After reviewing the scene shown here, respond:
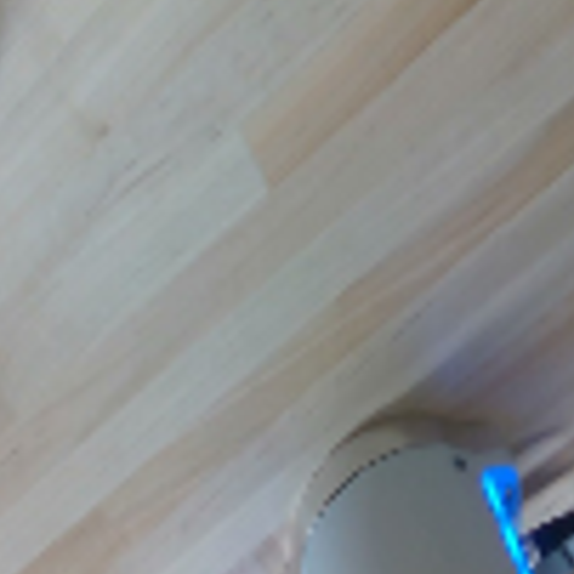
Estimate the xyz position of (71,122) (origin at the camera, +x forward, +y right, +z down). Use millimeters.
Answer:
(323, -99, -56)

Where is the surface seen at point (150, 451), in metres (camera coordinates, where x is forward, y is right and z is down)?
(0.432, -0.084, 0.076)

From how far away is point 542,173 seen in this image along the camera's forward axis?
0.40m

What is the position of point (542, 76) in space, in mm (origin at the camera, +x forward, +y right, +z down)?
(372, 133, -82)

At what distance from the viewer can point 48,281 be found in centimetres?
35.9

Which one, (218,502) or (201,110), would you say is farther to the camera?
(218,502)

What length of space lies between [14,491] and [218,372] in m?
0.13

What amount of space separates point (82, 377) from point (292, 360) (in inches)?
4.82

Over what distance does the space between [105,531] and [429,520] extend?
208 millimetres

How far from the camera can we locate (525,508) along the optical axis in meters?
0.55

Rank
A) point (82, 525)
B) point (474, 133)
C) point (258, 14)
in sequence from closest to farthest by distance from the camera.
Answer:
point (258, 14)
point (474, 133)
point (82, 525)

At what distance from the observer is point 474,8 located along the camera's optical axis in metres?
0.34

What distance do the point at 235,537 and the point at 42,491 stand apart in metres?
0.14

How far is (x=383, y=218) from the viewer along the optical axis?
39.1 centimetres

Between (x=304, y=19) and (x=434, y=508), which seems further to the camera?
(x=434, y=508)

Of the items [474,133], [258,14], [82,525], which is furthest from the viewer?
[82,525]

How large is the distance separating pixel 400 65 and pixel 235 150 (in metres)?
0.09

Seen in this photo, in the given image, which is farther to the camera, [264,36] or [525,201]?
[525,201]

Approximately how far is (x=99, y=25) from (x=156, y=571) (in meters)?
0.29

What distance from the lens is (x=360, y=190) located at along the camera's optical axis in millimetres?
378

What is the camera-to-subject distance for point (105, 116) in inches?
12.81

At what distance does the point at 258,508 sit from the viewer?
0.48 m

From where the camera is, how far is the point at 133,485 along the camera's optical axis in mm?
443
